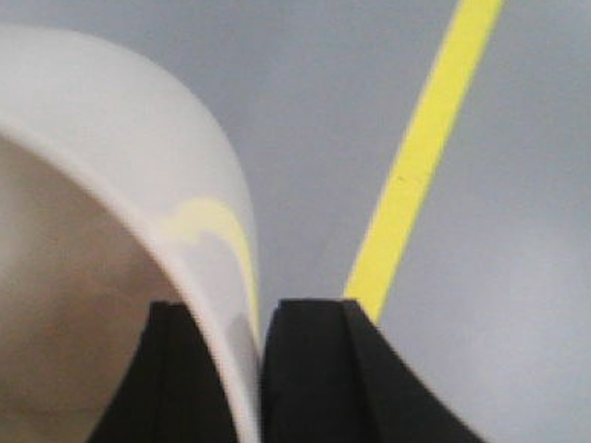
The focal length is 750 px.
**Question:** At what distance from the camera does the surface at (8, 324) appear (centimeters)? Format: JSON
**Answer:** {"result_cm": 17.6}

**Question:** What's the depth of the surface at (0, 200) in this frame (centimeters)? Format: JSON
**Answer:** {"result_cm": 16.9}

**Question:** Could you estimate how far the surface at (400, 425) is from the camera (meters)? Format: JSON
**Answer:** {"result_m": 0.084}

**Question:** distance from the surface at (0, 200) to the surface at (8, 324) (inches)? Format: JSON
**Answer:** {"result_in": 1.2}

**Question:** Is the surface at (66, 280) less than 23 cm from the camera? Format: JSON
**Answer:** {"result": true}

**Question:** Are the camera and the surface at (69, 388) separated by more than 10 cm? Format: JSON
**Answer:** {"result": true}

